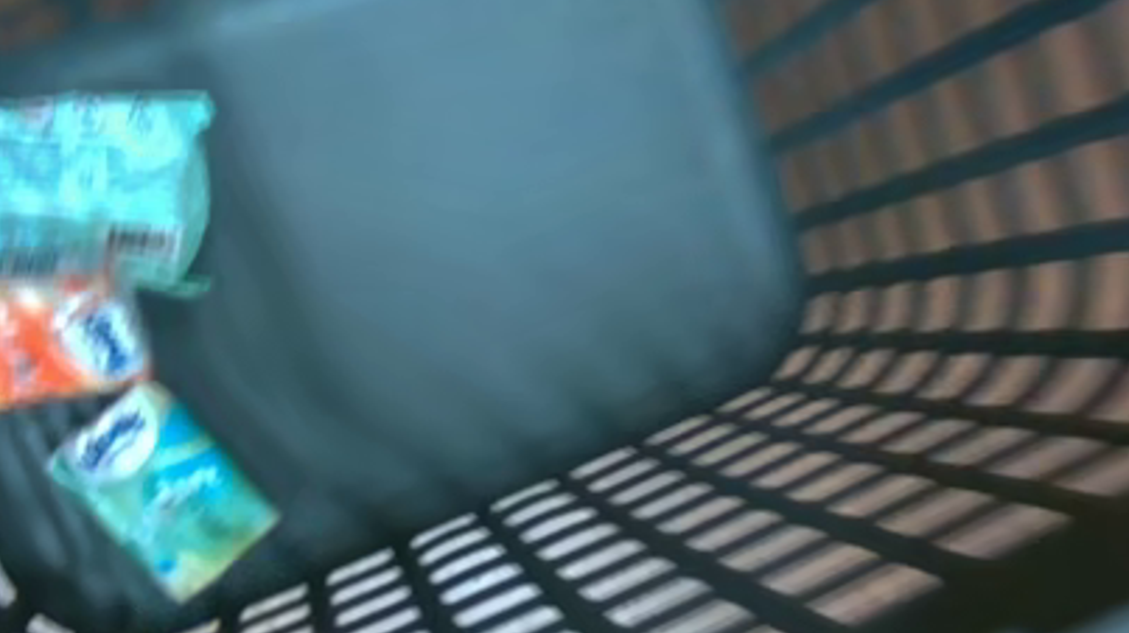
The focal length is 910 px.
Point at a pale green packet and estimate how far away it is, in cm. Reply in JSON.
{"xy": [144, 466], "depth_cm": 34.0}
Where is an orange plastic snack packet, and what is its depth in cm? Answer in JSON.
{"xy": [12, 340], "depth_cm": 31.3}
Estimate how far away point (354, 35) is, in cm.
37.2
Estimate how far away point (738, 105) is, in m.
0.41
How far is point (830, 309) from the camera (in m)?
0.40
